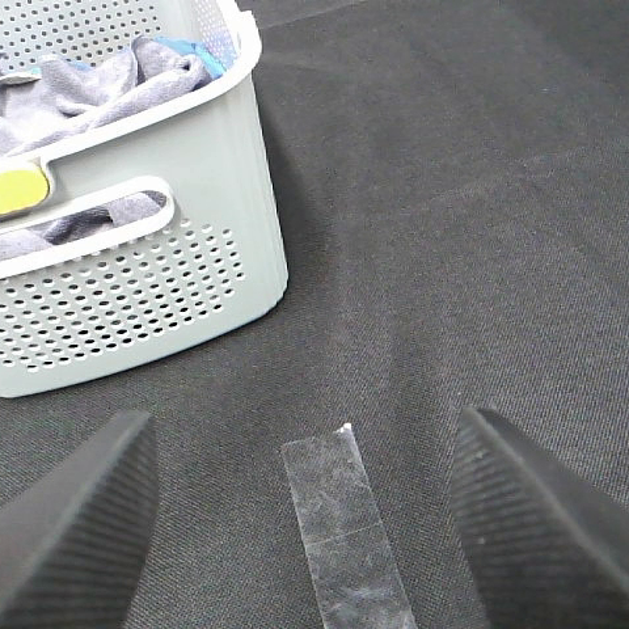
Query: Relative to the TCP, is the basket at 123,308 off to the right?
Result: No.
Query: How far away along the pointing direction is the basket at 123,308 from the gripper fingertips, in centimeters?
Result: Roughly 26.3 centimeters.
